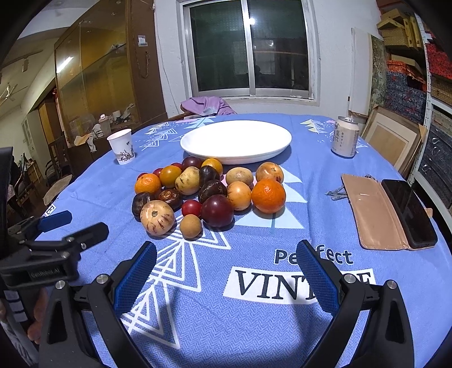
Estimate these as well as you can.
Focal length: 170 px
Vertical direction in the photo, the red tomato at (192, 207) to the white oval plate at (234, 142): up.
Against the red tomato at (192, 207), in depth from the camera, the white oval plate at (234, 142) is farther.
The vertical direction in the picture that takes the red tomato at (192, 207) to the paper cup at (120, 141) is up.
With the paper cup as the reference, the large orange at (267, 193) lies to the right in the picture.
